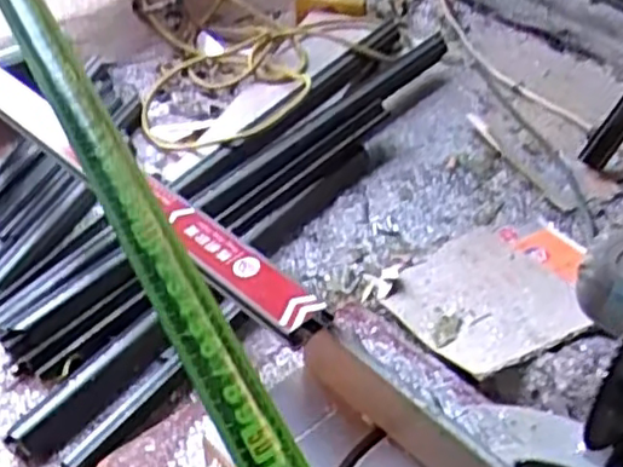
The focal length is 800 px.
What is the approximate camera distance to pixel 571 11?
1.211 m

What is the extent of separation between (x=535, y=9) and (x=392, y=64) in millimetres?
269

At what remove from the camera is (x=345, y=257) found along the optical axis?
0.900 m

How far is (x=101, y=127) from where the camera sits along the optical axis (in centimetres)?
34.9

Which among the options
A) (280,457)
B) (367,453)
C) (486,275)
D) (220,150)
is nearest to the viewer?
(280,457)

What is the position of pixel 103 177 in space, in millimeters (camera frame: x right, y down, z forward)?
(-89, -24, 342)

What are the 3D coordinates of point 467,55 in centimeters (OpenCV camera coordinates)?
(22.0, -25.2, 115.5)

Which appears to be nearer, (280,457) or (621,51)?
(280,457)

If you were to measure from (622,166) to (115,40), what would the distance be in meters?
0.690

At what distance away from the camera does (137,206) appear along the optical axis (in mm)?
327

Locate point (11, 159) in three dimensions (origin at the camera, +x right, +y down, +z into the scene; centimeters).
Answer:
(-36.5, -9.1, 96.7)

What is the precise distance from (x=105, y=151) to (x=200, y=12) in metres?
0.913

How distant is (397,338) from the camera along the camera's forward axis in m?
0.794

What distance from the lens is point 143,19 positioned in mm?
1153

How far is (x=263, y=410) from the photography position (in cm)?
27.2

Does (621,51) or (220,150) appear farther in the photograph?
(621,51)

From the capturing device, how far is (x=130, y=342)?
0.789 meters

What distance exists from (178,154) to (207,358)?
2.434ft

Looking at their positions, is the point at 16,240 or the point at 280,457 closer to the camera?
the point at 280,457

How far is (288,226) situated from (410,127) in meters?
0.239

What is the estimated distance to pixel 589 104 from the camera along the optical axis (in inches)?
42.45

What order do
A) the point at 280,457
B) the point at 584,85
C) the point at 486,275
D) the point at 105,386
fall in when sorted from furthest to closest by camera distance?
the point at 584,85 → the point at 486,275 → the point at 105,386 → the point at 280,457

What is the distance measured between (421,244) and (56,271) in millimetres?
402
